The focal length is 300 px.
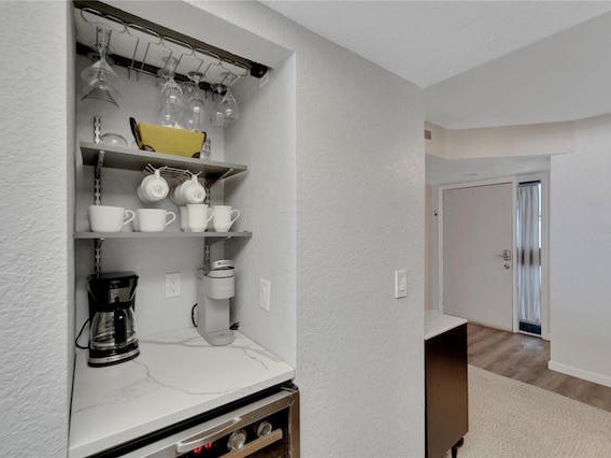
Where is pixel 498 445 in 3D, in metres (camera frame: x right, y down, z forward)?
(1.26, 1.42, 2.02)

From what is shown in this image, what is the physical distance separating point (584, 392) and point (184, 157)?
364 centimetres

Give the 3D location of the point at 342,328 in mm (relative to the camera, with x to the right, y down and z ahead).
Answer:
(150, 409, 1241)

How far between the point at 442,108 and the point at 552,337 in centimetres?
252

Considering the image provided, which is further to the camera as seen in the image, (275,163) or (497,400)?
(497,400)

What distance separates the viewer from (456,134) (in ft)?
10.5

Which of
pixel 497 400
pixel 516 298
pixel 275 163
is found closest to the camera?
pixel 275 163

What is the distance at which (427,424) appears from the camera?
160 centimetres

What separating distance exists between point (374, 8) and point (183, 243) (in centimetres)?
126

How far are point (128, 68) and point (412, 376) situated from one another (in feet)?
6.42

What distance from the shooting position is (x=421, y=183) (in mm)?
1584

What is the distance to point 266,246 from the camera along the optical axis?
49.7 inches

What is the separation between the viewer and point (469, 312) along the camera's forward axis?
178 inches

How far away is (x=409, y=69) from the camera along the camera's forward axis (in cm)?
142

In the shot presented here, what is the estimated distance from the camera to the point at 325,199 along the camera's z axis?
1.18 m

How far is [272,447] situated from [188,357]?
1.47 feet

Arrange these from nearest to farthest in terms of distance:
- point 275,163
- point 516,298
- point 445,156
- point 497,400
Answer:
1. point 275,163
2. point 497,400
3. point 445,156
4. point 516,298

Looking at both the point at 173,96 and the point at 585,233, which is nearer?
the point at 173,96

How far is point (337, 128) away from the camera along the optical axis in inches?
48.2

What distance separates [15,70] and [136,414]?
876mm

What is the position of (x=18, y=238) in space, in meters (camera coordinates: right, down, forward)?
(-0.61, 0.02, 0.62)

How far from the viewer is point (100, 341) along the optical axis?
3.67ft

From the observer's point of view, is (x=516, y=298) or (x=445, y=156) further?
(x=516, y=298)
